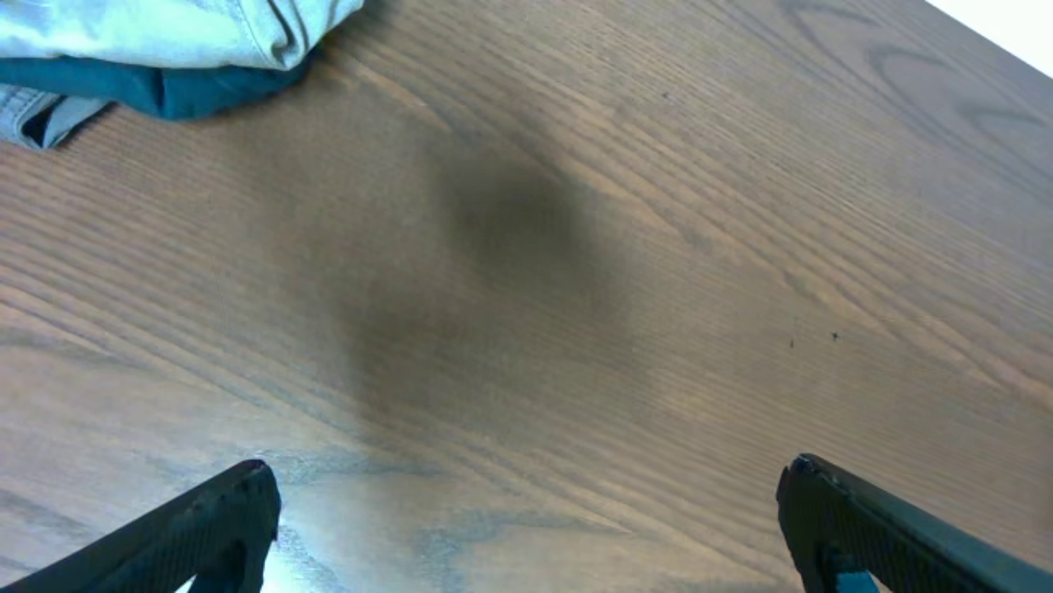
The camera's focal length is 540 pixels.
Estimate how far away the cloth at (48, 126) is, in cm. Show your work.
Physical size: about 2.4 cm
Opposite edges: (45, 147), (53, 95)
Apparent size = sqrt((53 - 45)^2 + (147 - 95)^2) = 53 px
Depth = focal length * physical size / apparent size = 540 * 2.4 / 53 = 24.5 cm
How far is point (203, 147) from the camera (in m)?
0.275
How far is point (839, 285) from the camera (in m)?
0.379
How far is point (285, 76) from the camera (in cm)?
26.4
